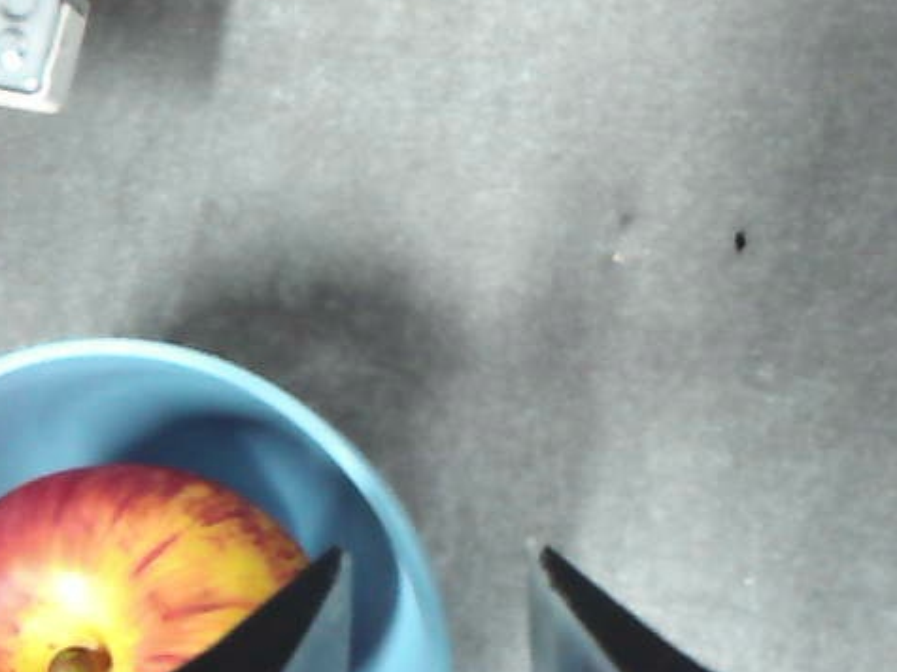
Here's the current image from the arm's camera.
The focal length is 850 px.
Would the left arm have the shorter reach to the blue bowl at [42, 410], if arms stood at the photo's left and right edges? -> yes
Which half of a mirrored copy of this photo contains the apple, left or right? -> right
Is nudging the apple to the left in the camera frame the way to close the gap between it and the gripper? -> no
